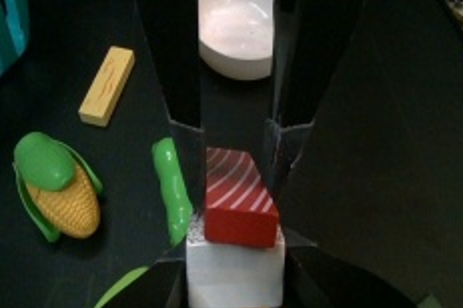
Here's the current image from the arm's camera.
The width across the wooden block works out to 28 millimeters.
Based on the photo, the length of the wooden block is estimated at 77 millimeters.
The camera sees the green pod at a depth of 234 millimeters.
